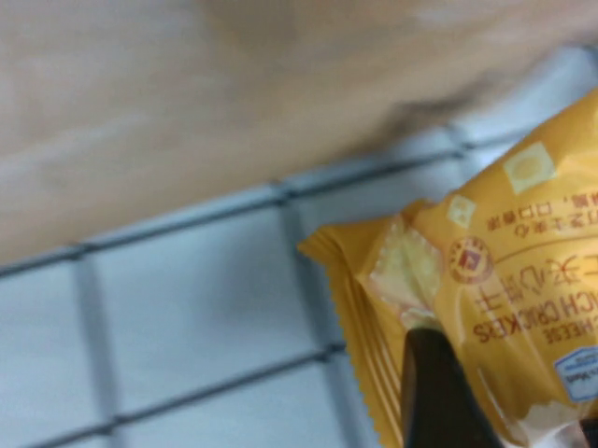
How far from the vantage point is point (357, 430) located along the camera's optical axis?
0.655ft

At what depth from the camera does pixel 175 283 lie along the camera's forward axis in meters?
0.206

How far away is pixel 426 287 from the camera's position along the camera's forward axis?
11.4 cm

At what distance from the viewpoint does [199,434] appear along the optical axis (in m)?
0.195

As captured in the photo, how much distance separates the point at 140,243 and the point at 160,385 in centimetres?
5.1

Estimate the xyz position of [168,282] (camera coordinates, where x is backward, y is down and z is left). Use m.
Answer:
(-0.206, 0.018, 0.046)

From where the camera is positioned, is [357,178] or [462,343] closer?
[462,343]

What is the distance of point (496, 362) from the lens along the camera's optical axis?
10.4 cm

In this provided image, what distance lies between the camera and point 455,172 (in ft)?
0.726

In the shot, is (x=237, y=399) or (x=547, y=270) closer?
(x=547, y=270)

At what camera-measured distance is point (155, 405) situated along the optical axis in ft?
0.643

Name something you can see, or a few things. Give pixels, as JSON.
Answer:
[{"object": "packet", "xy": [495, 243]}]

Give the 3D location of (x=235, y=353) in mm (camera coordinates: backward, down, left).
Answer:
(-203, 44, 21)

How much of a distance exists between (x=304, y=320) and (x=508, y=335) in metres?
0.111

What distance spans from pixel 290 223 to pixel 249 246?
0.059 feet

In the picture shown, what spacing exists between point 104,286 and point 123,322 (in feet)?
0.049

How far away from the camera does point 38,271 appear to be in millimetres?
201
